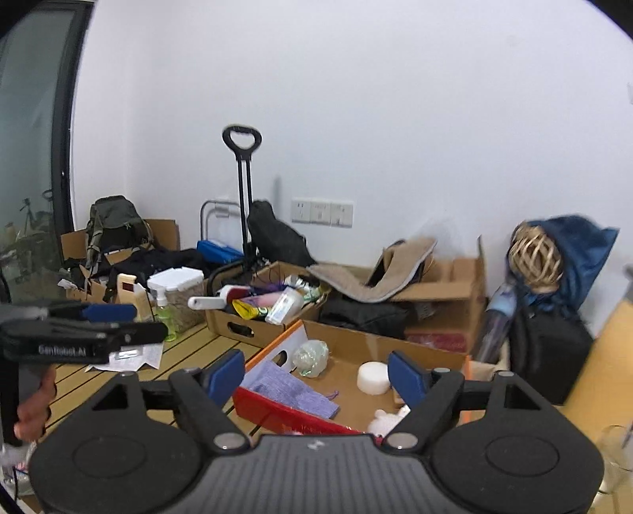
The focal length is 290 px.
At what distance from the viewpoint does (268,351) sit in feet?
1.544

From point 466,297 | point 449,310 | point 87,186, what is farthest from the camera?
point 87,186

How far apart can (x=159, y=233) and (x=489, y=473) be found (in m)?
1.722

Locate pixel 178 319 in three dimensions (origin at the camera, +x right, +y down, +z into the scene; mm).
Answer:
(-317, 77, 615)

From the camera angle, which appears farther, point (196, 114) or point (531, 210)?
point (196, 114)

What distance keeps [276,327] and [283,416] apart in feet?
0.735

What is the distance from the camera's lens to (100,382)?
0.433m

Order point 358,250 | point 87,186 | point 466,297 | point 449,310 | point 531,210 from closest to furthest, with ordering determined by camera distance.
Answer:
point 466,297
point 449,310
point 531,210
point 358,250
point 87,186

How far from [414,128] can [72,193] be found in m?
1.847

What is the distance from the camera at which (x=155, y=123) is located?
4.226 feet

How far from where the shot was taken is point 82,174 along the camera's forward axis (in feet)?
4.134

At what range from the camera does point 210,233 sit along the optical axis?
1.353 meters

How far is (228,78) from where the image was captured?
104.5 cm

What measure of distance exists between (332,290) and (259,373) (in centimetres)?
33.8

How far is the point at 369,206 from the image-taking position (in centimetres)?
100.4

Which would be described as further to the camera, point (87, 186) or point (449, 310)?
point (87, 186)

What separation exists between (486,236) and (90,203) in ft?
6.727

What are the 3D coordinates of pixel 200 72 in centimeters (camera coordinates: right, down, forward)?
(-57.8, -105.3, 108.4)

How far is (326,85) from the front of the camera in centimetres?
90.7

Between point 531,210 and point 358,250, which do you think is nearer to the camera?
point 531,210

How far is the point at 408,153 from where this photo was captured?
88.2cm

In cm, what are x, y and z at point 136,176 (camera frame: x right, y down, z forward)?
(-110.7, -66.6, 146.2)

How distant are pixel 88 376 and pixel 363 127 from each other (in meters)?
1.077
